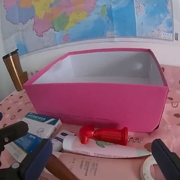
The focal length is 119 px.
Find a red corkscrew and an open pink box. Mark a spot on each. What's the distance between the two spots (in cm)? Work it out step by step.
Red corkscrew: pixel (104, 135), depth ~ 19.1 cm
Open pink box: pixel (98, 101), depth ~ 18.6 cm
Difference in the image plane ~ 5.6 cm
Depth difference = 19.1 - 18.6 = 0.5 cm
Total distance = sqrt(difference in the image plane**2 + depth difference**2) = sqrt(5.6**2 + 0.5**2) = 5.6 cm
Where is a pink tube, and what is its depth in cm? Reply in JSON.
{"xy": [106, 149], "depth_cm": 16.4}
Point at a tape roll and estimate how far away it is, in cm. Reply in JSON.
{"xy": [152, 175], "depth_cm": 14.7}
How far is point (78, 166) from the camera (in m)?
0.151
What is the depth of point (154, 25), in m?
0.289
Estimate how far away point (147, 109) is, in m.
0.173
